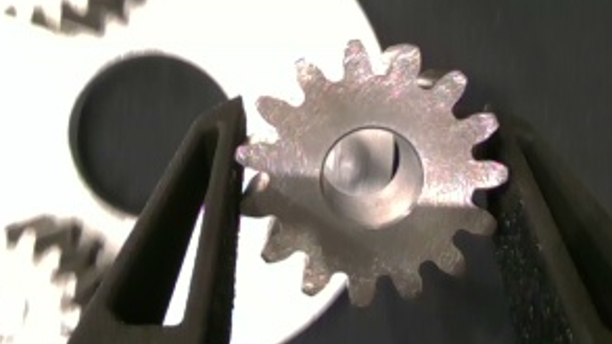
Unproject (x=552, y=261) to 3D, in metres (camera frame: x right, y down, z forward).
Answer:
(0.032, 0.012, 0.089)

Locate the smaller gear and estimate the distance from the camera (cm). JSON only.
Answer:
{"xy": [372, 172], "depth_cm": 11.4}

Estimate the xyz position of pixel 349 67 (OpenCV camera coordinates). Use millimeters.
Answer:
(7, -16, 105)

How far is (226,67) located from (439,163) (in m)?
0.101

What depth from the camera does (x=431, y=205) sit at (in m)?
0.107

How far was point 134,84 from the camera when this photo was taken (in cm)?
19.9

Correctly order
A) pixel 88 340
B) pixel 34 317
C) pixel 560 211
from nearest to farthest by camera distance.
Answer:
pixel 88 340 < pixel 560 211 < pixel 34 317

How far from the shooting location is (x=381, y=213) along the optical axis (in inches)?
4.31

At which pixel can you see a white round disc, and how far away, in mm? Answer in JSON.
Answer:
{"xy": [34, 42], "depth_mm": 194}

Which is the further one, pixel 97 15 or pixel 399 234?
pixel 97 15

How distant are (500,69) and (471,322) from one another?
0.245 feet

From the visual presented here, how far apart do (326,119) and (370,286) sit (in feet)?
0.090

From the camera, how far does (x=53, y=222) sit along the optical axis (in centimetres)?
19.2

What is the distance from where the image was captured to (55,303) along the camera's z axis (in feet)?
0.558

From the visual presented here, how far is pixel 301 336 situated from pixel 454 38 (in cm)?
9.9

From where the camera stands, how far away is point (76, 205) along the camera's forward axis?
0.197m

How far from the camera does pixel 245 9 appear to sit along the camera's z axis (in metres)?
0.192

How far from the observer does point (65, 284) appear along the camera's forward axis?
0.171m

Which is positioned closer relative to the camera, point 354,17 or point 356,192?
point 356,192
